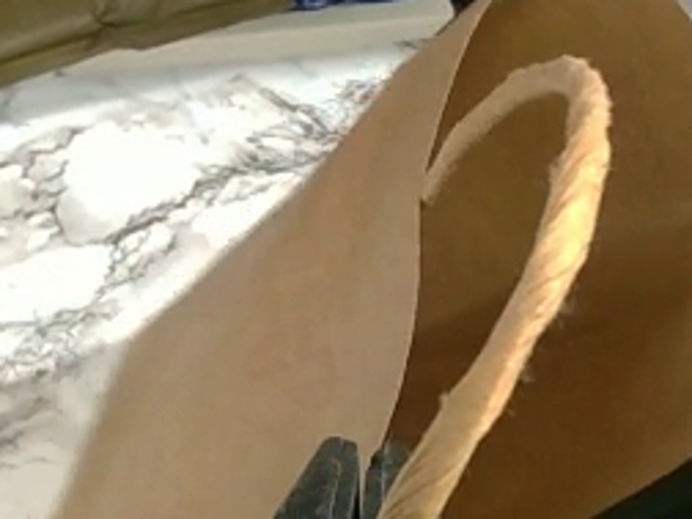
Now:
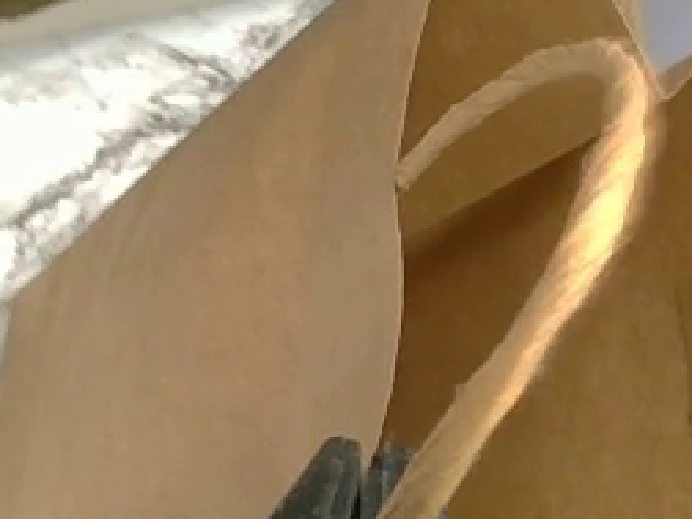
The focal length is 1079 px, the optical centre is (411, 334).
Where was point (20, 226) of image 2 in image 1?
[115, 244]
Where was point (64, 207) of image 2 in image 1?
[157, 231]
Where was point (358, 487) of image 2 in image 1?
on the gripper
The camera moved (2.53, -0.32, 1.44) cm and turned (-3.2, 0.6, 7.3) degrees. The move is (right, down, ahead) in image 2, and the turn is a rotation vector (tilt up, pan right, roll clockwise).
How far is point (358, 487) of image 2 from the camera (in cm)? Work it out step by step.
Match in image 1: it moves with the camera, so can't triangulate
Depth ≈ 12.6 cm
